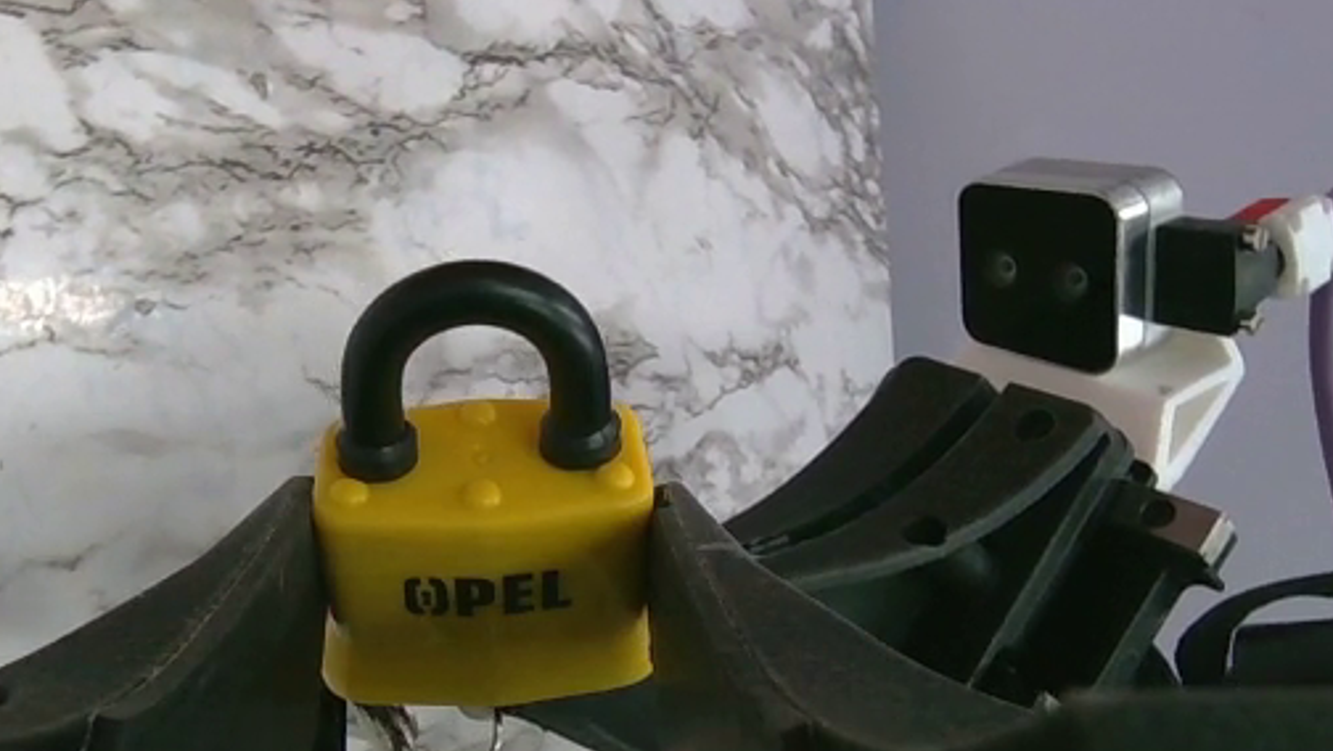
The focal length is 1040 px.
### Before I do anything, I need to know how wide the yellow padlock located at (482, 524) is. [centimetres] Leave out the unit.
4.3

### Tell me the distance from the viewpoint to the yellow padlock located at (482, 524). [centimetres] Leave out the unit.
12.8

